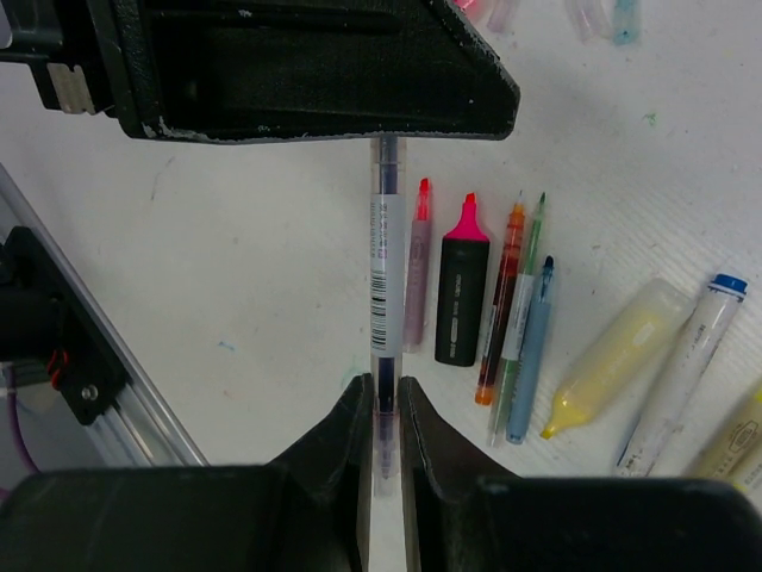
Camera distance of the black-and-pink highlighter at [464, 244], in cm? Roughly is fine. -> 26 centimetres.
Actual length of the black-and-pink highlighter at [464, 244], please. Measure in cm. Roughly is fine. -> 10 centimetres.
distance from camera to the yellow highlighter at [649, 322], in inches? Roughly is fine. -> 9 inches.
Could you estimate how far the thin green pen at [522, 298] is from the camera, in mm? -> 257 millimetres.
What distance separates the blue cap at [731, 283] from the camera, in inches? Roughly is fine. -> 8 inches.
